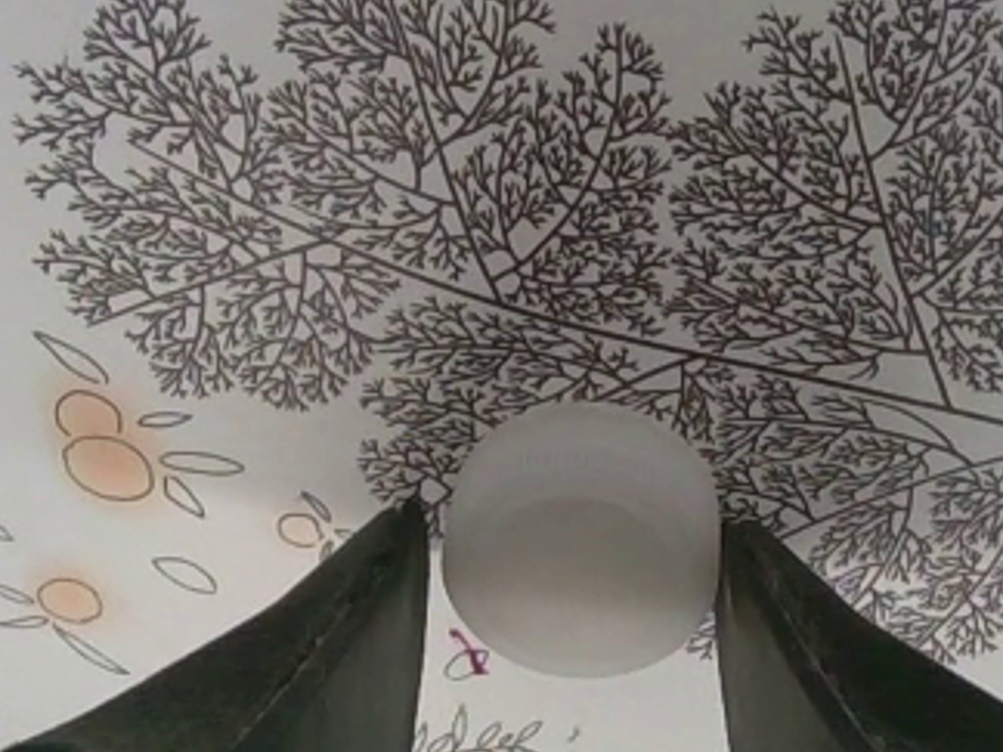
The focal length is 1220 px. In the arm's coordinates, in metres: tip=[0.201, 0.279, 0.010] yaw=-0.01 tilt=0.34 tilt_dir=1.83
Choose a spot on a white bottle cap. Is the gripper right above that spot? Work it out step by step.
White bottle cap: pixel (580, 558)
Where the gripper would land: (567, 541)
Error right in the picture ~ 0.002 m
Error up in the picture ~ 0.006 m
Picture right, in the arm's axes = (cos(yaw), sin(yaw)) = (cos(-0.01), sin(-0.01)) = (1.000, -0.010)
Picture up, in the arm's axes = (-sin(yaw), cos(yaw)) = (0.010, 1.000)
Move = error right * picture right + error up * picture up = 0.002 * (1.000, -0.010) + 0.006 * (0.010, 1.000) = (0.002, 0.006) m
Goal = tip + move = (0.201, 0.279) + (0.002, 0.006) = (0.203, 0.285) m
Length of the move = sqrt(0.002**2 + 0.006**2) = 0.006 m
Lined up (within 0.02 m)? 0.006 < 0.02, so yes
